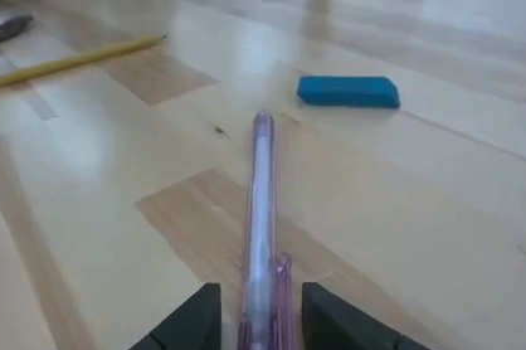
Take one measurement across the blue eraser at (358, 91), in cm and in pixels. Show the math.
Actual size ≈ 4.6 cm
Edges: (297, 90), (396, 92)
Apparent size = sqrt((396 - 297)^2 + (92 - 90)^2) = 99 px
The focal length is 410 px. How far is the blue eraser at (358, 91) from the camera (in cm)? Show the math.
Distance = focal length * actual size / apparent size = 410 * 4.6 / 99 = 19.1 cm
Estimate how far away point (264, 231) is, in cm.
13.2
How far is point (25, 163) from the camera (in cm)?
17.8
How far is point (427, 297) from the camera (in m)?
0.11
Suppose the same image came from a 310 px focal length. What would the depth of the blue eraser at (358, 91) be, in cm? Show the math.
Distance = focal length * actual size / apparent size = 310 * 4.6 / 99 = 14.4 cm
